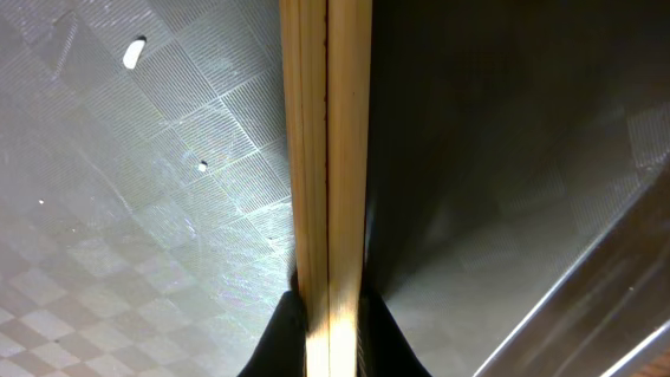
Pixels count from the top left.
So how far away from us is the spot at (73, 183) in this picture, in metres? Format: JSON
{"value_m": 0.087}
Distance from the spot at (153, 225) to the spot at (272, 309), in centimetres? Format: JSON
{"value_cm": 3.8}
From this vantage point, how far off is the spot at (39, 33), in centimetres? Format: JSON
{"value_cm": 6.8}
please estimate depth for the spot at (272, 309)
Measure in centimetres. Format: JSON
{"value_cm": 10.5}
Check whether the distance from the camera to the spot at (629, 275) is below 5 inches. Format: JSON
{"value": true}
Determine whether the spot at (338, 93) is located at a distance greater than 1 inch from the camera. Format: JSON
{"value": true}
